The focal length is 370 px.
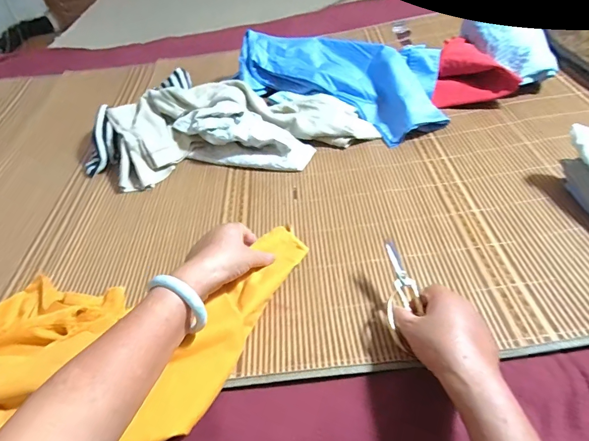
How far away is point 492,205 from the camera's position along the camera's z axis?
1.871ft

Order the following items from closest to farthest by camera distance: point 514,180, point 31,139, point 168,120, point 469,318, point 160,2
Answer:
1. point 469,318
2. point 514,180
3. point 168,120
4. point 31,139
5. point 160,2

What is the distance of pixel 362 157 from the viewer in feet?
2.275

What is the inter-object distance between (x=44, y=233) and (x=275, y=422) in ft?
1.680

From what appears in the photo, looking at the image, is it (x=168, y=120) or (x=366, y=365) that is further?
(x=168, y=120)

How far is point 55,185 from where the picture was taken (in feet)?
2.386

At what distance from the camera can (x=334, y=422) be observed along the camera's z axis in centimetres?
37.7

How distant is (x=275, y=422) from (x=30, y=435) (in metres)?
0.215

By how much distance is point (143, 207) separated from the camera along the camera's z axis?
65.9 cm

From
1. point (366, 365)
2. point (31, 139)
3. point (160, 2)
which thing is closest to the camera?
point (366, 365)

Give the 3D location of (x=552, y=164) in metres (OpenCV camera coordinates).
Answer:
(0.419, -0.091, 0.604)

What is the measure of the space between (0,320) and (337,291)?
44.2cm

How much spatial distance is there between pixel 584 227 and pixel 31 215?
88.8 cm

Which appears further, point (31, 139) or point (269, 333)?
point (31, 139)

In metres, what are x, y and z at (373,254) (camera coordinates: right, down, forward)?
(0.113, 0.049, 0.528)

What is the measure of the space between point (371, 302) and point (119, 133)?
0.573 meters

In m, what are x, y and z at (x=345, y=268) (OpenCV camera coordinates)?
(0.071, 0.067, 0.518)

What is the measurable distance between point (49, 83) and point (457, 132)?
1.077 meters

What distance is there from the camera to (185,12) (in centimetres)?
143.4

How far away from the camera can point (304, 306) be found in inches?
18.92

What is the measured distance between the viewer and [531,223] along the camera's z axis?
1.743 feet

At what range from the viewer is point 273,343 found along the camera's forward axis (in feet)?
1.459
